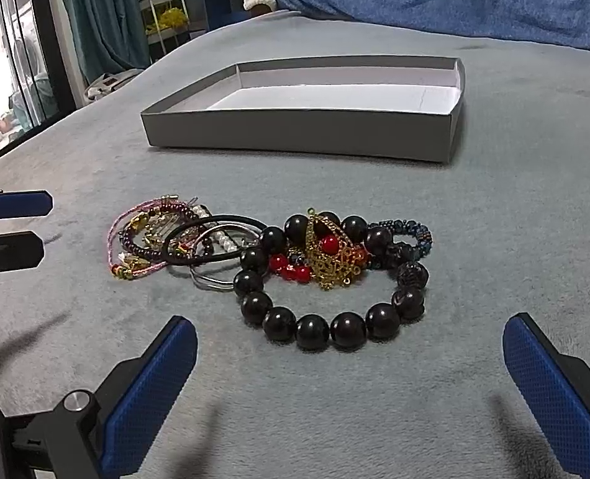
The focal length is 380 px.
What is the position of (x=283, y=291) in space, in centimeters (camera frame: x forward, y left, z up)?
(18.5, 0.6, -2.5)

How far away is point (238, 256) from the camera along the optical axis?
0.203 metres

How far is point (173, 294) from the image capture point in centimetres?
19.3

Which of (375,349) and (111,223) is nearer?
(375,349)

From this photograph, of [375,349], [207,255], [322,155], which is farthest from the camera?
[322,155]

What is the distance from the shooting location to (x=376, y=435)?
11.8 cm

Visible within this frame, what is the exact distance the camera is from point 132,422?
75mm

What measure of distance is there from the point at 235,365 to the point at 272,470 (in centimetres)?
4.9

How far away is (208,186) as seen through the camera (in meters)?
0.282

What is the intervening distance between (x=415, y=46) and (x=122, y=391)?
70.2 centimetres

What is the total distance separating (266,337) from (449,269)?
0.093 m

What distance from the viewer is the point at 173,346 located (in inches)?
4.04

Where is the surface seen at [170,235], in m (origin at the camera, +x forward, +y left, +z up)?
(0.221, 0.075, 0.002)

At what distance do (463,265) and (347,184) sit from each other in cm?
10.4

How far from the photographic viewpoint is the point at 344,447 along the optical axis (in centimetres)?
11.7

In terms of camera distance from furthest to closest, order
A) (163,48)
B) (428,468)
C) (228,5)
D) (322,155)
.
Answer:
(163,48) → (228,5) → (322,155) → (428,468)

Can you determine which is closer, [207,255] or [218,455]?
[218,455]

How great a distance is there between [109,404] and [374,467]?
8.4cm

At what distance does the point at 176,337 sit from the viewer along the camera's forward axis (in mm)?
105

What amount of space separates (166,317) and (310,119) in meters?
0.175

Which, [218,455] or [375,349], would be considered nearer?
[218,455]

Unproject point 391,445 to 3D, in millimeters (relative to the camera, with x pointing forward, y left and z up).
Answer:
(114, -30, -71)

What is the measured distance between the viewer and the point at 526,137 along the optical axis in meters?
0.274
